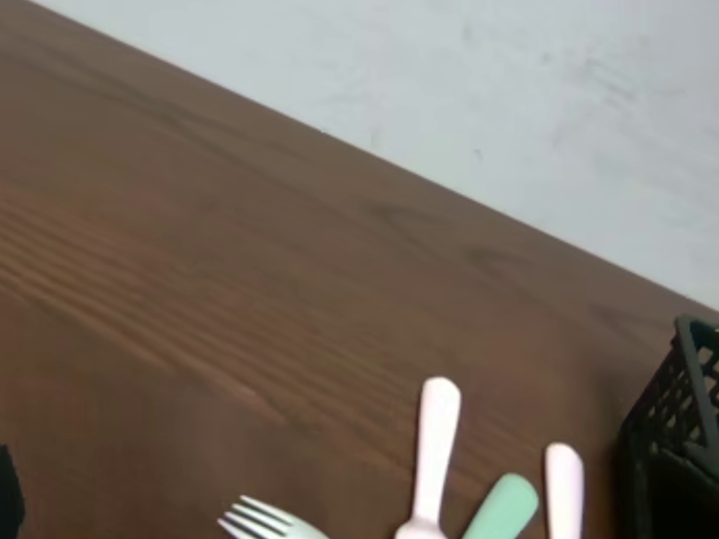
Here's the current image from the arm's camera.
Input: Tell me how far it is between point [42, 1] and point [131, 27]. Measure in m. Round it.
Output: 0.09 meters.
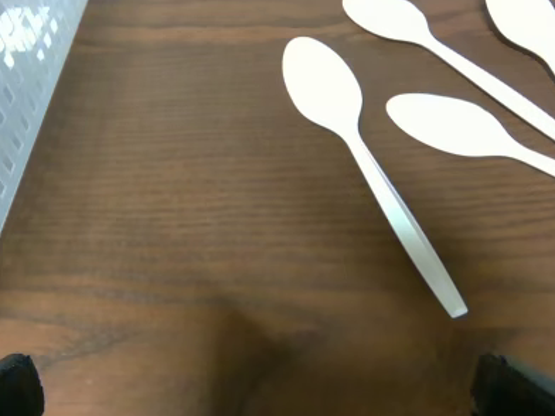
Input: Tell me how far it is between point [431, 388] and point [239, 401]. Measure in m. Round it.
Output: 0.07 meters.
